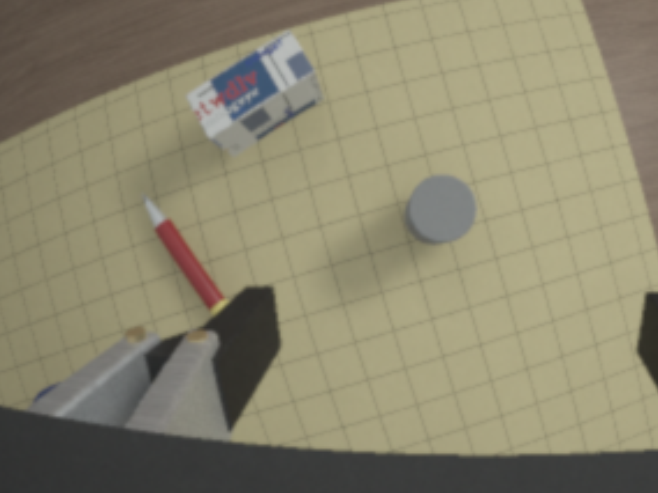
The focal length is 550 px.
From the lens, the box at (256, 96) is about thirty-nine centimetres away.
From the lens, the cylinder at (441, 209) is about thirty-eight centimetres away.
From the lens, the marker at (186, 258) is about forty-five centimetres away.
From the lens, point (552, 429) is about forty-four centimetres away.
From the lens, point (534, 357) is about forty-four centimetres away.
